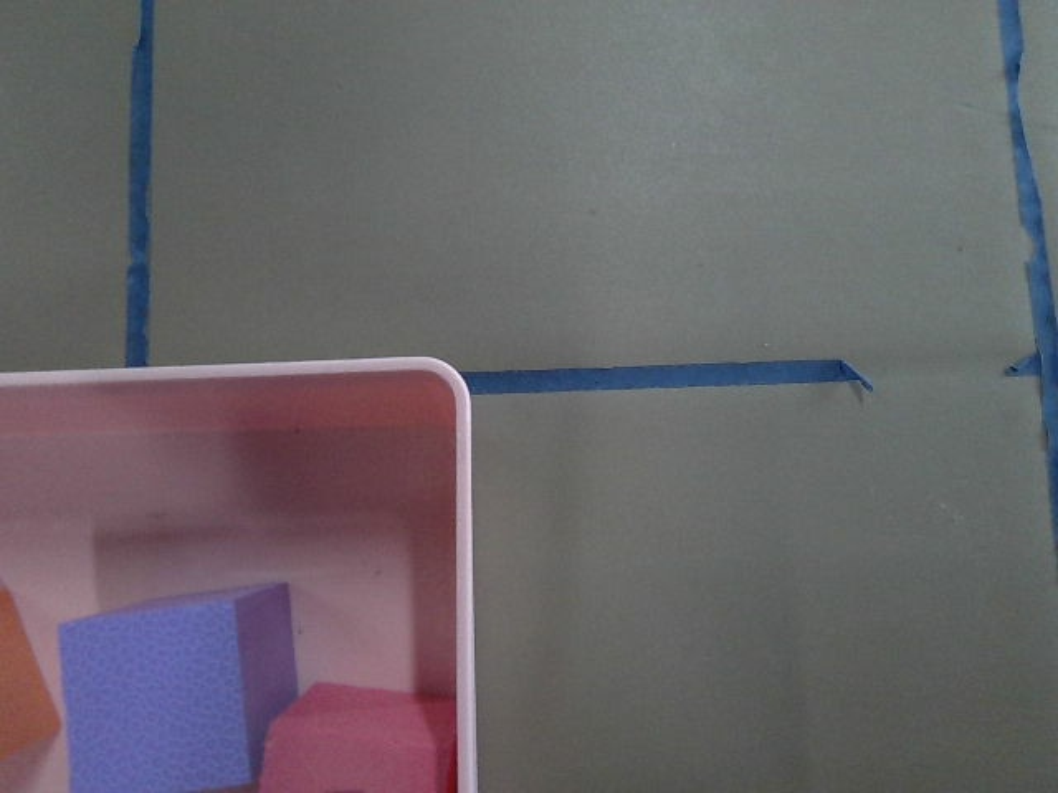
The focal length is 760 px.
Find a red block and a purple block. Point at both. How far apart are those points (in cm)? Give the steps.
Red block: at (343, 739), depth: about 26.1 cm
Purple block: at (177, 684), depth: about 26.0 cm
Offset across the image: about 5.9 cm
Depth offset = 26.1 - 26.0 = 0.1 cm
Distance = sqrt(offset across the image^2 + depth offset^2) = sqrt(5.9^2 + 0.1^2) = 5.9 cm
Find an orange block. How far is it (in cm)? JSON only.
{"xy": [27, 709], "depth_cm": 30.6}
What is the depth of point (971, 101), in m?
0.347
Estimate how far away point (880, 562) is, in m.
0.323
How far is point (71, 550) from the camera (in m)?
0.326
